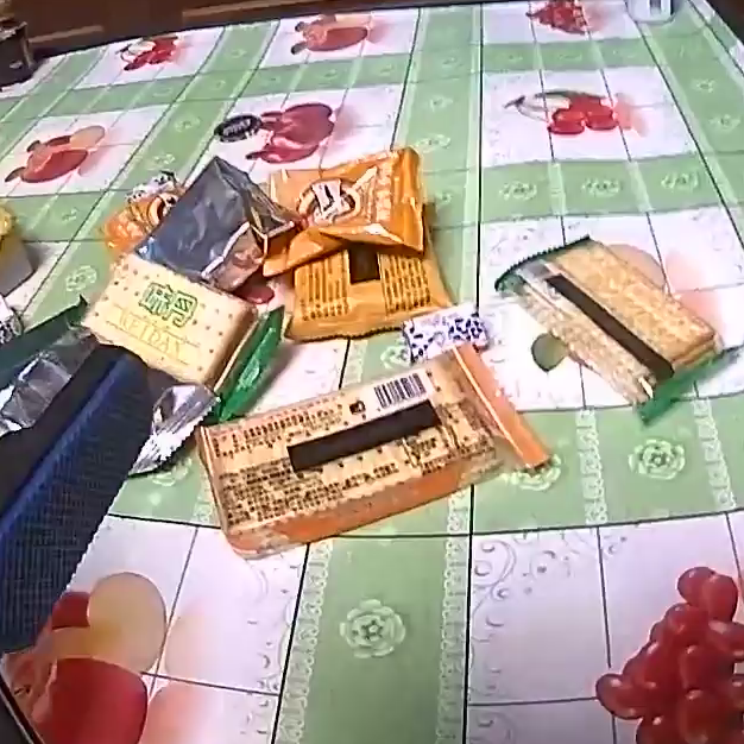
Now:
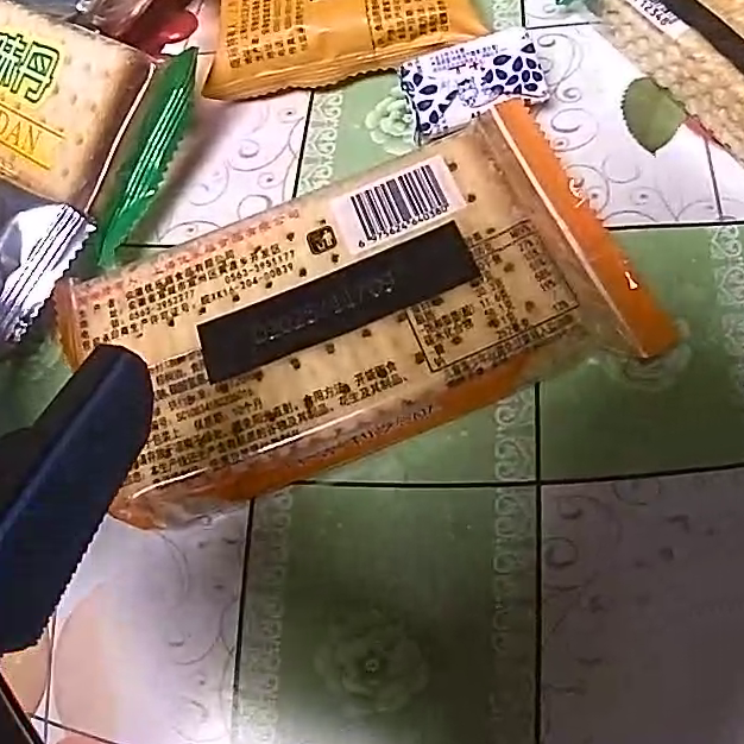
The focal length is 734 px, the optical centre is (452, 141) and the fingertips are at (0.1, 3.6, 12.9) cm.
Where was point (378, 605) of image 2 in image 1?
[378, 597]
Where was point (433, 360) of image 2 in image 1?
[414, 462]
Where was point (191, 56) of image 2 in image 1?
[281, 311]
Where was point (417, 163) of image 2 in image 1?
[410, 372]
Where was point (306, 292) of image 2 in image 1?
[348, 431]
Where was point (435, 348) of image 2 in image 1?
[416, 457]
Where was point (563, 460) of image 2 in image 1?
[485, 523]
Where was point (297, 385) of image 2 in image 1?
[341, 474]
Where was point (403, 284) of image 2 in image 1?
[400, 428]
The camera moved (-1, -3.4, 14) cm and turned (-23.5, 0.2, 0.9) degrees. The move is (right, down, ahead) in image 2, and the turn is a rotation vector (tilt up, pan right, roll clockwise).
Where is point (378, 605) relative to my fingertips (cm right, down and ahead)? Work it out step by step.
Same point in image 1: (378, 597)
Lens distortion: too large to triangulate
Depth by eye ≈ 12.4 cm
Right of the camera ≈ -1.5 cm
Down from the camera ≈ 9.2 cm
Offset = (right, down, depth) - fingertips = (-1.5, 9.2, 12.4) - (0.1, 3.6, 12.9) = (-1.6, 5.6, -0.5) cm
If I closed now, would that point be between the fingertips? no
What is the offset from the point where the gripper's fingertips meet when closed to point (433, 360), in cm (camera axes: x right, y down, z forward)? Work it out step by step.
Same point in image 1: (414, 462)
Lens distortion: too large to triangulate
Depth by eye ≈ 13.5 cm
Right of the camera ≈ -0.4 cm
Down from the camera ≈ 4.2 cm
Offset = (right, down, depth) - fingertips = (-0.4, 4.2, 13.5) - (0.1, 3.6, 12.9) = (-0.5, 0.6, 0.6) cm
If I closed now, would that point be between the fingertips? yes
